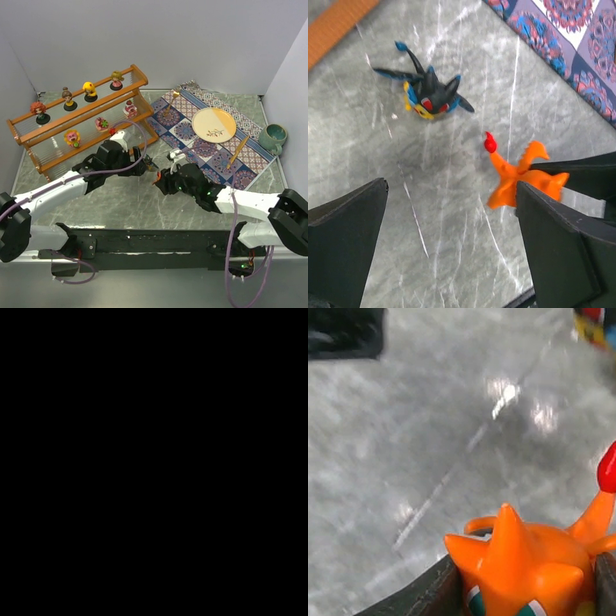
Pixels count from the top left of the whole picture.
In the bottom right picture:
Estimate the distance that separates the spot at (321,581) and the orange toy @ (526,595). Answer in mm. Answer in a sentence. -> It's about 183 millimeters.
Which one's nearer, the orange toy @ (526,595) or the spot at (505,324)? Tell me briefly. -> Closer: the orange toy @ (526,595)
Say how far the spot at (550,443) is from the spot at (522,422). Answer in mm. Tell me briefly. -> Around 19 millimeters, point to point.
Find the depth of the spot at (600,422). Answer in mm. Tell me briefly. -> 217 millimeters or so.
